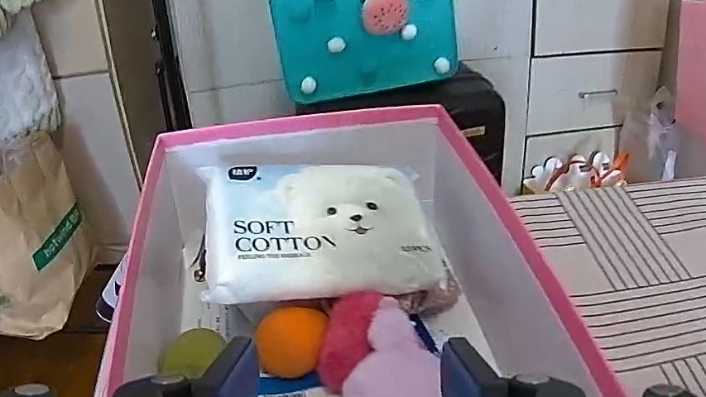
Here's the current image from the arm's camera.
Which vertical rule-of-thirds line is the black suitcase at (466, 94) nearer to: left or right? right
Which of the orange ball at (291, 333) or the teal felt bag at (365, 23) would leave more free room in a box after being packed? the orange ball
If you wanted to hide one of these under the other, which would go underneath, the orange ball at (291, 333) or the teal felt bag at (365, 23)? the orange ball
